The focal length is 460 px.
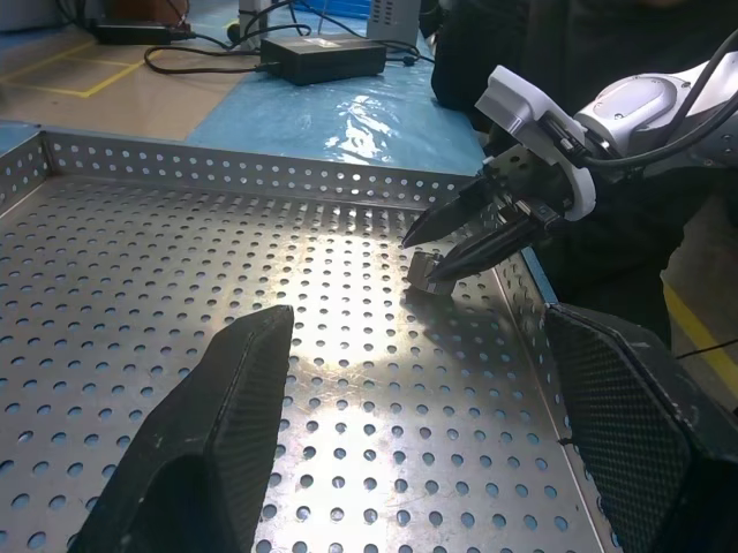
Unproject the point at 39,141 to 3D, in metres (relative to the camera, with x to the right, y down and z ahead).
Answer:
(-0.286, -0.119, 0.382)

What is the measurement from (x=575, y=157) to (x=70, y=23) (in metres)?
0.967

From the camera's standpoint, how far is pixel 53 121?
1.607 ft

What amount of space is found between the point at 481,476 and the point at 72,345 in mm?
233

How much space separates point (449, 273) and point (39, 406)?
242mm

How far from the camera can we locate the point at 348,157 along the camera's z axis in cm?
50.4

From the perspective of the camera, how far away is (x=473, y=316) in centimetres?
31.0

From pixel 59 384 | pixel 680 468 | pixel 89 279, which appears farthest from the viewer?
pixel 89 279

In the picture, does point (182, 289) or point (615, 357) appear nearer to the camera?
point (615, 357)

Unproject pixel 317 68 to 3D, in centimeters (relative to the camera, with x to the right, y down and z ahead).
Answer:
(-8.7, -34.1, 72.5)

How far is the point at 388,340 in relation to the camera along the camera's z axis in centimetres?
28.4

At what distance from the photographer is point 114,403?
0.740 feet

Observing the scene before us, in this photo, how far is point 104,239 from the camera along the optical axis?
1.097ft

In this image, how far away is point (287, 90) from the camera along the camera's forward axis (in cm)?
67.5

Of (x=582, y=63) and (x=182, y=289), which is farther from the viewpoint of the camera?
(x=582, y=63)

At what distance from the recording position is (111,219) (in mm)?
357

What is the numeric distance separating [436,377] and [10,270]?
0.944ft
